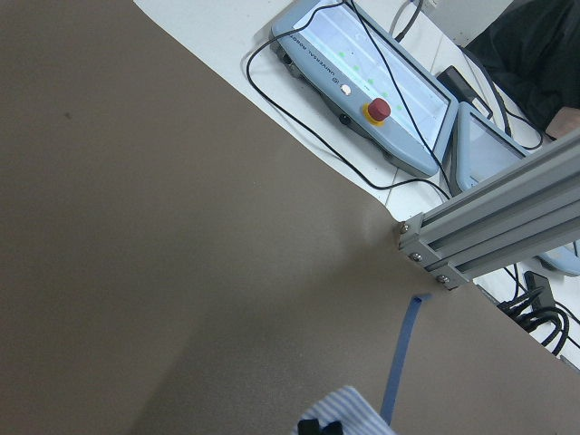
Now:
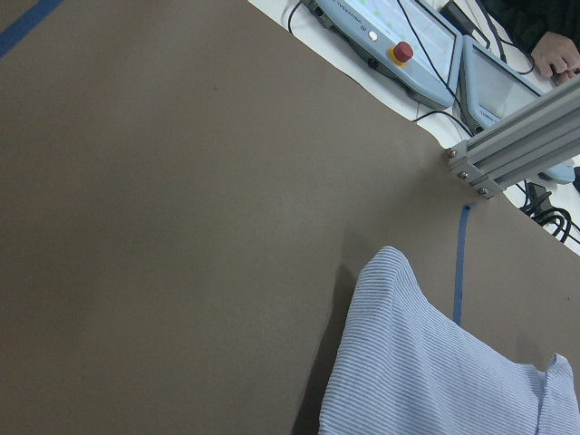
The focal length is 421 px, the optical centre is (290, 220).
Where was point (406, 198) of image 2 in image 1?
[329, 280]
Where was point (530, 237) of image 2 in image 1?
[504, 344]
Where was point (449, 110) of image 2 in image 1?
[433, 179]
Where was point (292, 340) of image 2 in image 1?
out of view
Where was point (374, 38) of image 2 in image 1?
[348, 92]
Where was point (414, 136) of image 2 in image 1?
[358, 204]
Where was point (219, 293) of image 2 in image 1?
out of view
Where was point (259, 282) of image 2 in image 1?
[43, 389]
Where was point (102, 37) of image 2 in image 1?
out of view
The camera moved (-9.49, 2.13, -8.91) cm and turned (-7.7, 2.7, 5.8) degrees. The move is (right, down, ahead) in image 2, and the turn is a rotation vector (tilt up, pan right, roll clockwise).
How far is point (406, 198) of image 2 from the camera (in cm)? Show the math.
Same point in image 1: (329, 280)
Lens distortion: small
Without the rotation = (329, 280) rotated by (7.7, -2.7, -5.8) degrees = (312, 220)
Parallax in x = 312 - 406 = -94 px
Pixels from centre = 312 - 290 = 22 px
Depth = (focal length * move right - pixels from centre * move ahead) / parallax = (421 * (-9.49) - 22 * (-8.91)) / (-94) = (-3995.29 - (-196.02)) / (-94) = -3799.27 / (-94) = 40.4 cm
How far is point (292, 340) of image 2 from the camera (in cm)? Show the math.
Same point in image 1: out of view, so can't triangulate
Depth ≈ 28.3 cm
